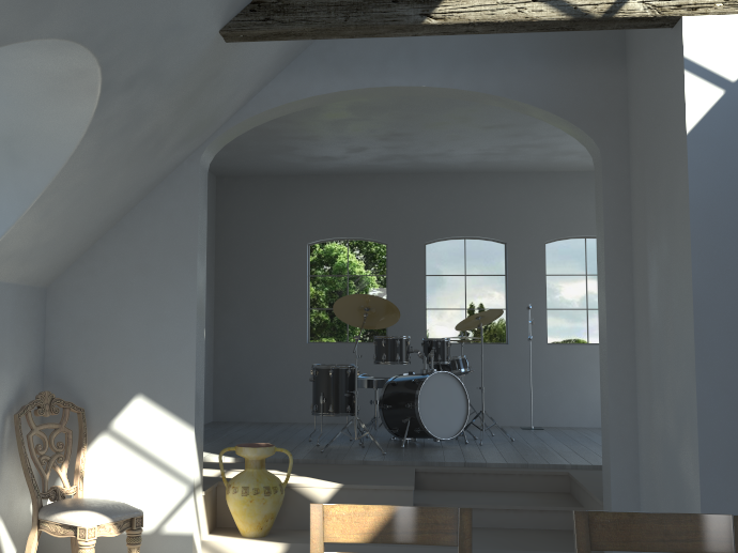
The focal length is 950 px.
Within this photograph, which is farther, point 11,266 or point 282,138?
point 282,138

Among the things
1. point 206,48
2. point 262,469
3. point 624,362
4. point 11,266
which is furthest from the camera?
point 262,469

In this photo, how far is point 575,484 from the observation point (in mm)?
7213

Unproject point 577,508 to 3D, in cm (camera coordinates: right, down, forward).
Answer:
(145, 163, 685)

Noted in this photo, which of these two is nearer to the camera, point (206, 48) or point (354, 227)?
point (206, 48)

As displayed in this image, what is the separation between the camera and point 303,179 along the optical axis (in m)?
11.4

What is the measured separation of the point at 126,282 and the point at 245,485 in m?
1.55

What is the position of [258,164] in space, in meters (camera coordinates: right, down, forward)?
(-1.25, -1.27, 10.61)

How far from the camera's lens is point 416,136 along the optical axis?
30.2 feet

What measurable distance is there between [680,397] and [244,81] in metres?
3.09

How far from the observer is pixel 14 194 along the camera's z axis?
491 cm

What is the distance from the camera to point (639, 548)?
8.98 ft

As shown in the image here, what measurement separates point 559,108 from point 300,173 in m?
5.57

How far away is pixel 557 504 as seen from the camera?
22.8 ft

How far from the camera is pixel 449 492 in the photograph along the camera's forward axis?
742cm

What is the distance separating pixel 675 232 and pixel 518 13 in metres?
1.38

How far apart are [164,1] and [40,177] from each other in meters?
1.26

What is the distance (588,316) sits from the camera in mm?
11178

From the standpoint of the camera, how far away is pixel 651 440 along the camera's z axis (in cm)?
556

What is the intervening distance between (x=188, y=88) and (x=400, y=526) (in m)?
3.23

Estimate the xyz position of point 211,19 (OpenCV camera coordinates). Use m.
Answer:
(-0.80, -1.31, 4.74)

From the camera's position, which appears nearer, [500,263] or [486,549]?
[486,549]

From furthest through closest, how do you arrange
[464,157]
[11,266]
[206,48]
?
1. [464,157]
2. [11,266]
3. [206,48]
